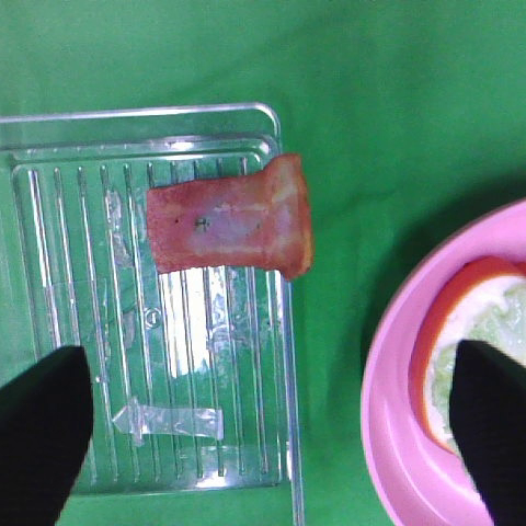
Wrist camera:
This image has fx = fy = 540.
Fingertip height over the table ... 14.5 centimeters
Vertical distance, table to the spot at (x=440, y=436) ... 2.2 centimeters
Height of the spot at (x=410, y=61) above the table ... 0.0 centimeters
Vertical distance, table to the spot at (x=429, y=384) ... 2.3 centimeters
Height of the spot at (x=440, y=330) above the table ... 2.1 centimeters
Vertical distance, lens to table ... 26.0 centimeters
